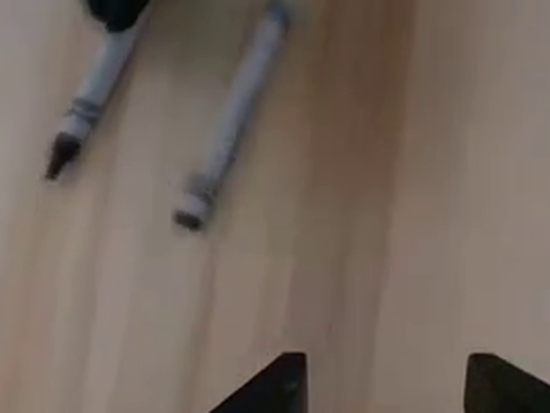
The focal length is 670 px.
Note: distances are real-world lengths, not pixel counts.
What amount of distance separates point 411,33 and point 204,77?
65mm

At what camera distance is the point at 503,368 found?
9.5 cm

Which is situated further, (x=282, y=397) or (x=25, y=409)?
(x=25, y=409)

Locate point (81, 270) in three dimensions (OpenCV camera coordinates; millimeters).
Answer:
(-56, 19, 200)

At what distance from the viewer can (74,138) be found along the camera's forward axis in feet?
0.70

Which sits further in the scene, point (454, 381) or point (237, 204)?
point (237, 204)

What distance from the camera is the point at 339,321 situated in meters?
0.18

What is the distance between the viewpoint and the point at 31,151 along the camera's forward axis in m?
0.22

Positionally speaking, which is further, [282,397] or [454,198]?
[454,198]

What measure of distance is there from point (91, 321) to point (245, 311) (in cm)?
4.5

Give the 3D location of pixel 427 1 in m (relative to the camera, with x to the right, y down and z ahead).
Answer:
(0.047, -0.063, 0.207)

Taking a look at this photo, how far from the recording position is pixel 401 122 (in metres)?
0.20

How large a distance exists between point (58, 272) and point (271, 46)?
94 millimetres

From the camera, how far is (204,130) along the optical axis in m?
0.21

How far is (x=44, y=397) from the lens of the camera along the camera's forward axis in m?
0.19

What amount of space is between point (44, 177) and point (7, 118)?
0.03m

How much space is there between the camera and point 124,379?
18.6 centimetres

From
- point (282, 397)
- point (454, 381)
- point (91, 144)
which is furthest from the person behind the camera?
point (91, 144)

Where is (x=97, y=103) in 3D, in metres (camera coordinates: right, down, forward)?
(-0.055, -0.031, 0.217)

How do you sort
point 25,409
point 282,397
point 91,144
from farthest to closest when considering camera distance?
point 91,144, point 25,409, point 282,397

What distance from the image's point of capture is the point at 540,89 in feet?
0.62

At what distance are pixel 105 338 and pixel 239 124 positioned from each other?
74 mm

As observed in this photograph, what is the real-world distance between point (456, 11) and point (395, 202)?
6.4cm
